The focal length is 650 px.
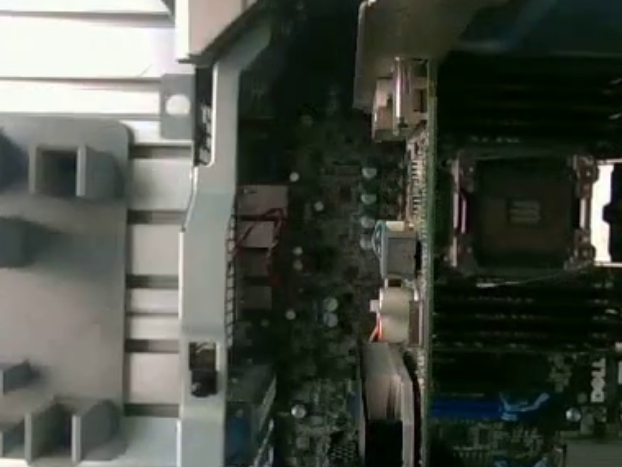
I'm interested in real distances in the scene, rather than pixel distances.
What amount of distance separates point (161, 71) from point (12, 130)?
9.6cm

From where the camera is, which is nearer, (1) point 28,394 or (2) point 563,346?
(2) point 563,346

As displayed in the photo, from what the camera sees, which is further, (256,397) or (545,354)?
(545,354)

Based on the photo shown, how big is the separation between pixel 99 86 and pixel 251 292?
0.530 feet

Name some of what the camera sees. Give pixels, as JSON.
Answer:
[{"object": "gpu", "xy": [393, 359]}]

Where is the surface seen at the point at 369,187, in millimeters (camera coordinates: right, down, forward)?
(34, -26, 377)

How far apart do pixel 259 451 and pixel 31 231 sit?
0.21 metres

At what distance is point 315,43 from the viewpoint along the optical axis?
36.1 cm

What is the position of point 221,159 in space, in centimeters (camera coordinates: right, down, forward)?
(-3.3, -2.7, 24.7)

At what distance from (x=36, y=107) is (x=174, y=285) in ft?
0.45

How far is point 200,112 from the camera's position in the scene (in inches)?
9.78

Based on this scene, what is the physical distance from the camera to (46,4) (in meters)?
0.41

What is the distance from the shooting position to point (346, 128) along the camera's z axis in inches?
14.92

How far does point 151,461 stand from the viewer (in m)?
0.40

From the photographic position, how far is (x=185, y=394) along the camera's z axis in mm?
231

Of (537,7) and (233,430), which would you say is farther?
(537,7)

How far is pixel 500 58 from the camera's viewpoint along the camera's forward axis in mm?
375

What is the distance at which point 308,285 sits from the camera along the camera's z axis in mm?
377
